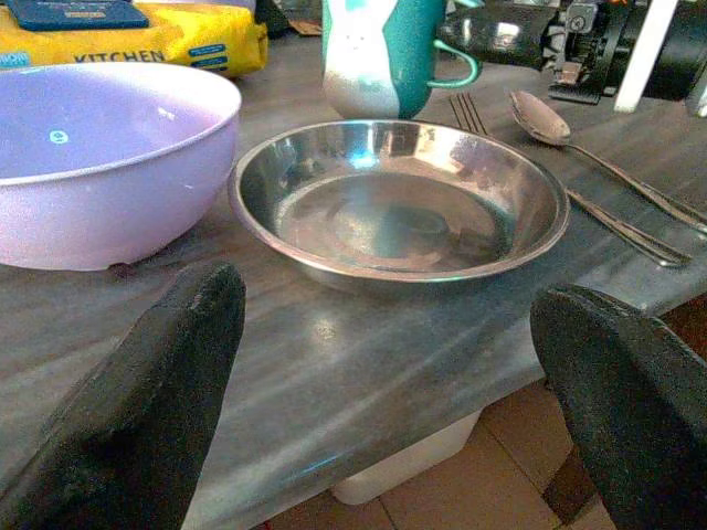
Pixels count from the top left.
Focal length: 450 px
camera to the spot at pixel column 188, row 34 distance pls
Use centimetres. Digits only.
35.7
camera to the spot at pixel column 632, row 56 distance pls
Use centimetres. Digits only.
21.5
camera to the spot at pixel column 673, row 231 distance pls
Use centimetres. Digits only.
23.6
camera to the spot at pixel column 52, row 383 distance pls
Use centimetres. Digits only.
14.7
camera to the spot at pixel column 318, row 455 distance pls
Use centimetres. Digits only.
13.4
camera to the spot at pixel column 544, row 17 distance pls
Use centimetres. Digits only.
23.2
Less than 30cm between the lens and the spot at pixel column 263, row 330? Answer yes or no.
yes
